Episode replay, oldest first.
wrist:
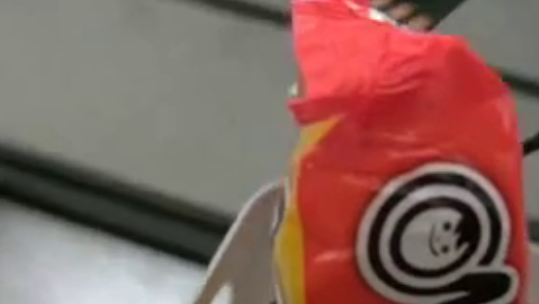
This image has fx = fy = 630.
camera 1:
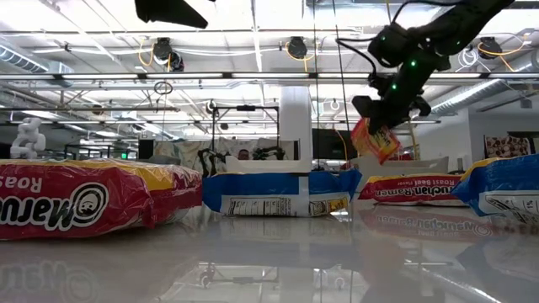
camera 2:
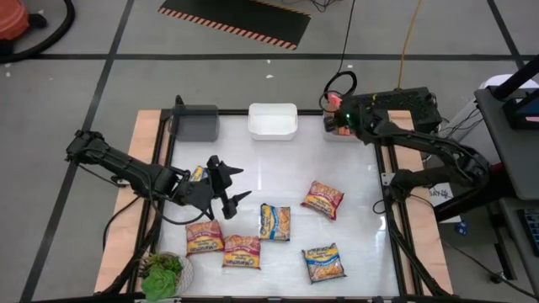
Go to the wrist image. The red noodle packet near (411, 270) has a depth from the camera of 63mm.
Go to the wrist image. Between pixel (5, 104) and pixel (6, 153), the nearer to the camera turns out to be pixel (6, 153).
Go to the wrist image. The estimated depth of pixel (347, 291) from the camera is 64mm.
